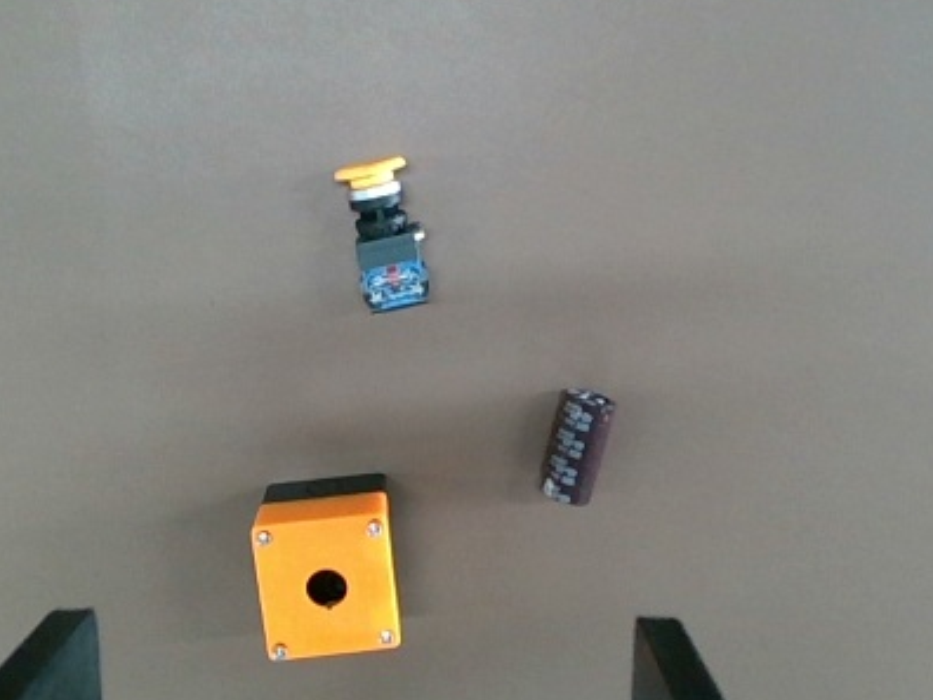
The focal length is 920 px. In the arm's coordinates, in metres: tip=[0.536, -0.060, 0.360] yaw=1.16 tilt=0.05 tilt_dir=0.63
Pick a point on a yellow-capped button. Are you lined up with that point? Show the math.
Yellow-capped button: at (382, 234)
Going straight down, the gripper lands at: (381, 322)
Offset right in the image ≈ 0.003 m
Offset up in the image ≈ 0.051 m
Image right, in the arm's axes = (cos(yaw), sin(yaw)) = (cos(1.16), sin(1.16)) = (0.399, 0.917)
Image up, in the arm's axes = (-sin(yaw), cos(yaw)) = (-0.917, 0.399)
Move = offset right × image right + offset up × image up = 0.003 × (0.399, 0.917) + 0.051 × (-0.917, 0.399) = (-0.046, 0.023) m
Goal = tip + move = (0.536, -0.060) + (-0.046, 0.023) = (0.490, -0.037) m
Length of the move = √((-0.046)² + 0.023²) = 0.051 m
Lined up (within 0.02 m)? 0.051 ≥ 0.02, so no
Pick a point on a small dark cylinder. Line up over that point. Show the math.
Small dark cylinder: at (576, 446)
Going straight down, the gripper lands at: (381, 322)
Offset right in the image ≈ 0.109 m
Offset up in the image ≈ -0.070 m
Image right, in the arm's axes = (cos(yaw), sin(yaw)) = (cos(1.16), sin(1.16)) = (0.399, 0.917)
Image up, in the arm's axes = (-sin(yaw), cos(yaw)) = (-0.917, 0.399)
Move = offset right × image right + offset up × image up = 0.109 × (0.399, 0.917) + (-0.070) × (-0.917, 0.399) = (0.108, 0.072) m
Goal = tip + move = (0.536, -0.060) + (0.108, 0.072) = (0.644, 0.012) m
Length of the move = √(0.108² + 0.072²) = 0.130 m
Lined up to begin with (within 0.02 m)? 0.130 ≥ 0.02, so no
